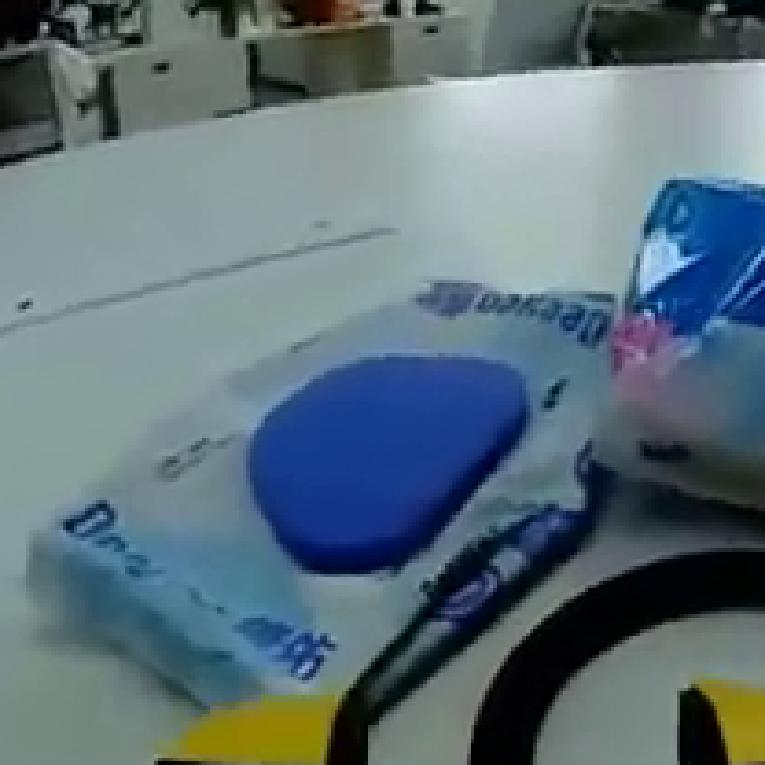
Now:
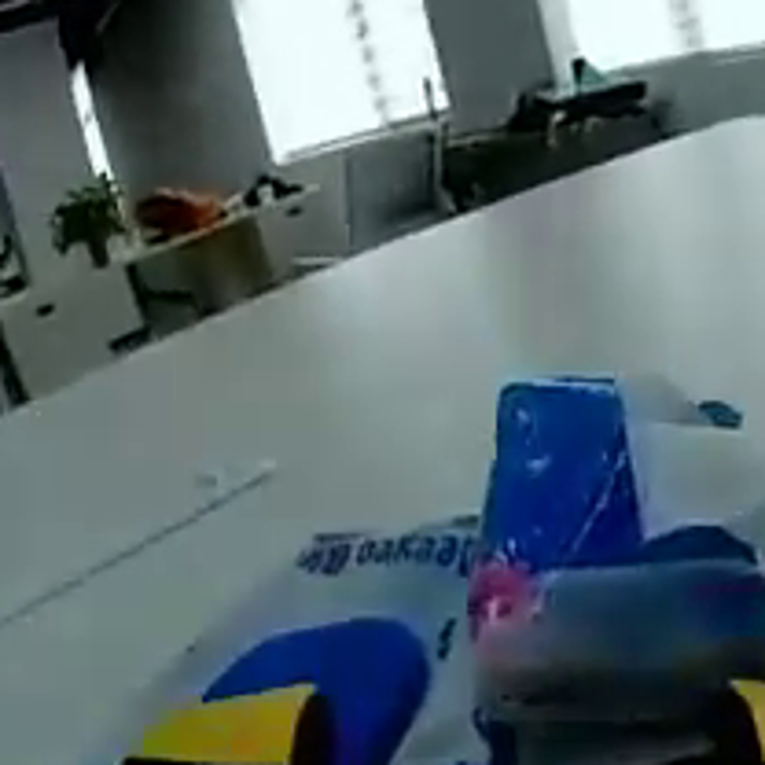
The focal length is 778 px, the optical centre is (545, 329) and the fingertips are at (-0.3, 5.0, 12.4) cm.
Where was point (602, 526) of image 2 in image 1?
out of view
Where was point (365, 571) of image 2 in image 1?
[484, 320]
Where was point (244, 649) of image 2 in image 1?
[347, 361]
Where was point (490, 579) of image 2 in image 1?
[632, 330]
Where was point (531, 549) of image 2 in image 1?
[678, 313]
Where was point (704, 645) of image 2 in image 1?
out of view
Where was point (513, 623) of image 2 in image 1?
[648, 372]
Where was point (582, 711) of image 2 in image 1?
[685, 478]
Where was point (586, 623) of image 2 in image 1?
[721, 385]
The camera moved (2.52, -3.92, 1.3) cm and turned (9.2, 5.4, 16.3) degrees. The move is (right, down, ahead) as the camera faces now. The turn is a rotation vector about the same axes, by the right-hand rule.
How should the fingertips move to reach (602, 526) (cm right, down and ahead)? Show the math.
Same point in image 1: out of view, so can't triangulate
Depth by eye ≈ 21.3 cm
Right of the camera = (x - centre x) * depth / focal length = (602 - 545) * 21.3 / 778 = 1.6 cm
Down from the camera = (y - centre y) * depth / focal length = (526 - 329) * 21.3 / 778 = 5.4 cm
From the fingertips = (right, down, depth) - fingertips = (1.6, 5.4, 21.3) - (-0.3, 5.0, 12.4) = (1.9, 0.4, 8.9) cm
Would the fingertips close on that exact spot? no
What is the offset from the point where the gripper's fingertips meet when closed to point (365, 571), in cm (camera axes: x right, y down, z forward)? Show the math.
Same point in image 1: (484, 320)
Lens distortion: too large to triangulate
Depth by eye ≈ 29.1 cm
Right of the camera ≈ -7.1 cm
Down from the camera ≈ 9.6 cm
From the fingertips = (right, down, depth) - fingertips = (-7.1, 9.6, 29.1) - (-0.3, 5.0, 12.4) = (-6.8, 4.6, 16.7) cm
Would the fingertips close on that exact spot? no
